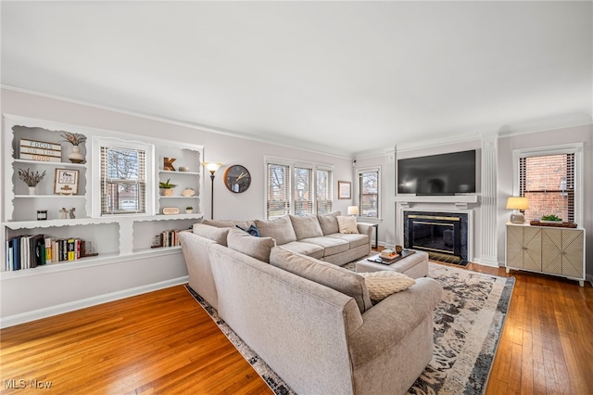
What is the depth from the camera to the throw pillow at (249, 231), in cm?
368.2
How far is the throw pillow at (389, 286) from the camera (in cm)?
154.9
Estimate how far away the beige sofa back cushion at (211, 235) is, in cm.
265.9
